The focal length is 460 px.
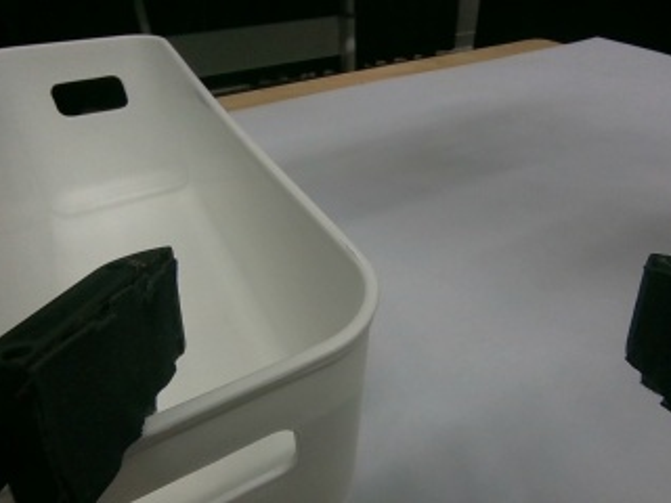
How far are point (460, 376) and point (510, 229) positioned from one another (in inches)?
4.81

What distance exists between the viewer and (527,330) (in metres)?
0.217

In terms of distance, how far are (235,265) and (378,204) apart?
107 mm

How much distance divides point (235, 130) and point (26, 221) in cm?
13.5

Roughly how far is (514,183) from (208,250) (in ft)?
0.713

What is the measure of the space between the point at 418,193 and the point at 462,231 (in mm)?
50

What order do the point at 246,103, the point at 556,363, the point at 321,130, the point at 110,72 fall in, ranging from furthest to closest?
1. the point at 246,103
2. the point at 321,130
3. the point at 110,72
4. the point at 556,363

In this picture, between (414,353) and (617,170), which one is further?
(617,170)

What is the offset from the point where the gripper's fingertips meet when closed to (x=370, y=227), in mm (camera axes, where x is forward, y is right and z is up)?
(174, 6, 23)

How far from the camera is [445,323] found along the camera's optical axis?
0.727 feet

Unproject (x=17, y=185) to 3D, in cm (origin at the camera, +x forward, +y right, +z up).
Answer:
(23.8, -16.0, 3.3)

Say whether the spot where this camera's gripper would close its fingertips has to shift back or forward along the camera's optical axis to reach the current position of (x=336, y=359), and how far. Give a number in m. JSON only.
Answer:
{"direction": "back", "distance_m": 0.018}

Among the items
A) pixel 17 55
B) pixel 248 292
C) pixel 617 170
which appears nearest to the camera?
pixel 248 292

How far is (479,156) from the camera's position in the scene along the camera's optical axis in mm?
358

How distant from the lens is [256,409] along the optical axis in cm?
9.1

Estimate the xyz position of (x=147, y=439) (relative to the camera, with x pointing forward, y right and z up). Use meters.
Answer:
(0.071, -0.028, -0.029)

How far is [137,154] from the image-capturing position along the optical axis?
12.46 inches

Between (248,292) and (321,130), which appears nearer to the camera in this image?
(248,292)

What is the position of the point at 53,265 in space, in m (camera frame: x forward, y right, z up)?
(0.252, -0.150, -0.007)

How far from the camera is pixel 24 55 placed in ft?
0.862

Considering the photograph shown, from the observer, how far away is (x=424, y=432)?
17.8 centimetres

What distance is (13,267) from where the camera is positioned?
191 mm

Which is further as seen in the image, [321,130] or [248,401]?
[321,130]

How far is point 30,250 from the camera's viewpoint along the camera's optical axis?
0.722ft

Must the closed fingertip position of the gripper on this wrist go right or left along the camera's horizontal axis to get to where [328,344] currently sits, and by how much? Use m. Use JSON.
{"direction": "left", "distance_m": 0.018}

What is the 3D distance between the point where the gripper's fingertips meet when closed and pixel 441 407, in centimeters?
9.7

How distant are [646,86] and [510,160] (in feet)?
0.855
